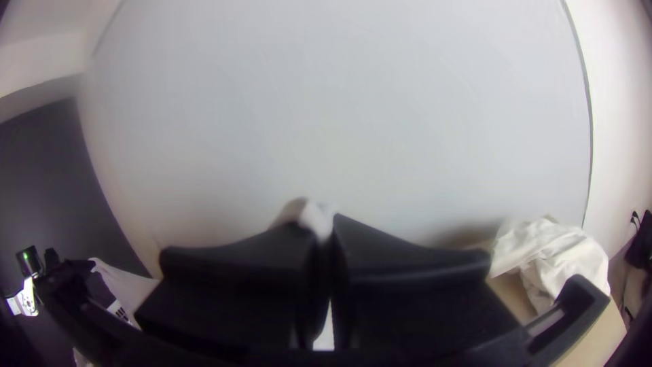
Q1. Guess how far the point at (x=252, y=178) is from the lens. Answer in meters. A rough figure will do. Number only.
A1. 0.61

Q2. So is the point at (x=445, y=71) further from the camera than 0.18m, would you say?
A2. yes

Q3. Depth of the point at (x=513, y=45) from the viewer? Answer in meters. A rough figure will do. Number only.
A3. 0.35

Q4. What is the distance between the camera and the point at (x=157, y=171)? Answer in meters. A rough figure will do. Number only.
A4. 0.71

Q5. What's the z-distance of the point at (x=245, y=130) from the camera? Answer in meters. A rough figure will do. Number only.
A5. 0.56

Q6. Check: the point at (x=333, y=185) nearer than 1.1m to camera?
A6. yes

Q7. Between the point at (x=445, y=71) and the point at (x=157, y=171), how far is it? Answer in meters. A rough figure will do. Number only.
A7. 0.97

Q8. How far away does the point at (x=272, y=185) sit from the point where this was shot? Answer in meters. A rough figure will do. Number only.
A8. 0.60

